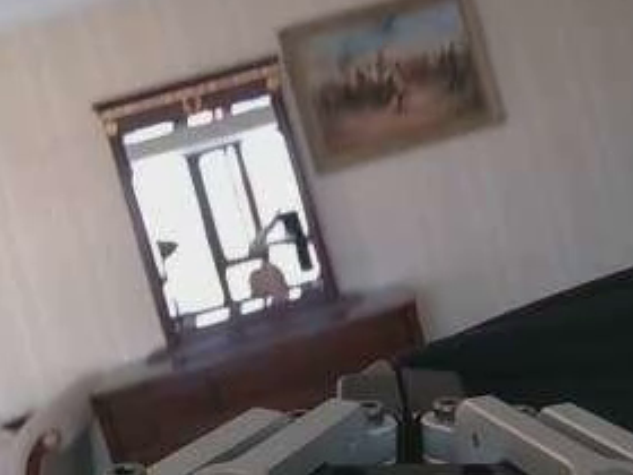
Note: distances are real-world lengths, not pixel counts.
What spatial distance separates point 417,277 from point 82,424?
55.96 inches

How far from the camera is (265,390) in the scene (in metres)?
3.158

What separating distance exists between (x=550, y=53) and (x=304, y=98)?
3.431ft

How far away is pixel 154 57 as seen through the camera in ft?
11.689

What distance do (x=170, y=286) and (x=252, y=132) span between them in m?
0.689

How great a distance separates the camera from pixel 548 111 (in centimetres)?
365.7

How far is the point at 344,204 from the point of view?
11.922 feet

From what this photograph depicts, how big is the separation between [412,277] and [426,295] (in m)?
0.093

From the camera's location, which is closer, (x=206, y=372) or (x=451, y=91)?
(x=206, y=372)

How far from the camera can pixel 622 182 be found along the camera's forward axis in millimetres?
3688

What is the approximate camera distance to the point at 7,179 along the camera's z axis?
11.677ft

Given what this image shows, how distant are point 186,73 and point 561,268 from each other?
173.5cm

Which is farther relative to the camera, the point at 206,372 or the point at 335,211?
the point at 335,211

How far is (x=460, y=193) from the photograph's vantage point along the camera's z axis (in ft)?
11.994

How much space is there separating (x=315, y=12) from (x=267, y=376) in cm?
147.1

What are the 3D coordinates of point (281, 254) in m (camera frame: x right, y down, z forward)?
(-0.137, 0.064, 3.594)

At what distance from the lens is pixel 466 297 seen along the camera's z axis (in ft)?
12.074

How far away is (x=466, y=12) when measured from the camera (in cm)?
360.9

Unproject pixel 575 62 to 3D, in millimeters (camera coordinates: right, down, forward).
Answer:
(1083, -733, 3652)

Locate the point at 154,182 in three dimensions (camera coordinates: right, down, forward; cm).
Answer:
(-63.6, -22.3, 354.4)
